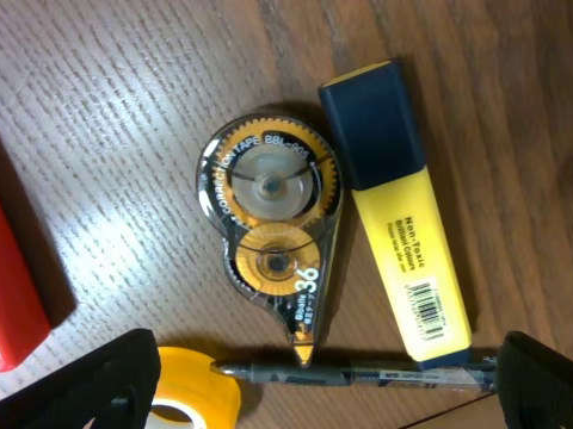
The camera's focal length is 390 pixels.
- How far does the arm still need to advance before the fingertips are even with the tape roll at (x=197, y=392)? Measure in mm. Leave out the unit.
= 35
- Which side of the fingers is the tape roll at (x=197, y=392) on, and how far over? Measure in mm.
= left 49
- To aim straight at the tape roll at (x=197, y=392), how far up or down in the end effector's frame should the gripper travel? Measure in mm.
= down 58
